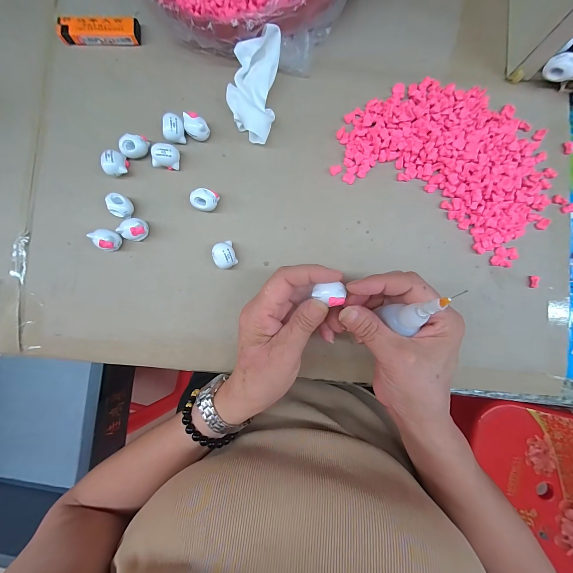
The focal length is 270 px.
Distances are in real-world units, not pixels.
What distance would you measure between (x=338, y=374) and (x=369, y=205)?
17.7 centimetres

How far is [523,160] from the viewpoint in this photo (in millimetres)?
262

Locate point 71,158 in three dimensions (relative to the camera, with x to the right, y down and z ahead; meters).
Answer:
(-0.230, -0.137, 0.285)

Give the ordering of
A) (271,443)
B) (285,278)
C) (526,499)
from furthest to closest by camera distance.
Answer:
(526,499) > (271,443) > (285,278)

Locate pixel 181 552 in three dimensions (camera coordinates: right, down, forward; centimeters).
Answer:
(-6.5, 16.6, 16.6)

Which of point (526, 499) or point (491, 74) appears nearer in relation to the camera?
point (491, 74)

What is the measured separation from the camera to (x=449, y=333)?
0.185 m

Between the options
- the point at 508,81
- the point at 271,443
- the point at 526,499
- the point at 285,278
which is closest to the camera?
the point at 285,278

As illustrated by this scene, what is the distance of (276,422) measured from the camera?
268 millimetres

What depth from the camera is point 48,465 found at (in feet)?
1.711

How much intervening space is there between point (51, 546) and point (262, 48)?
44.9 cm

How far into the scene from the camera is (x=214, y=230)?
276 millimetres

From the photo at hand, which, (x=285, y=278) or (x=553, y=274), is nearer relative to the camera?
(x=285, y=278)

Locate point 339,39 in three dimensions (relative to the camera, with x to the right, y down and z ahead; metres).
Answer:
(0.058, -0.270, 0.291)

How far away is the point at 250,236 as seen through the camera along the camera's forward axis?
0.906 feet

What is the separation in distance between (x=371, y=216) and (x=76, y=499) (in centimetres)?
38.9

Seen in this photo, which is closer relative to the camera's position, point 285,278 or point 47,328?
point 285,278

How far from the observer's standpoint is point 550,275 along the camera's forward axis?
25.9 centimetres

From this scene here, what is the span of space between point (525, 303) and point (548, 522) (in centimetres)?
52.0

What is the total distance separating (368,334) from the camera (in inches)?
7.56

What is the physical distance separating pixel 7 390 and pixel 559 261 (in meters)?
0.882

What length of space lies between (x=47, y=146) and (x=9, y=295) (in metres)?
0.162

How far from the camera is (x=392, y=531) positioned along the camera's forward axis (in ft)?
0.613
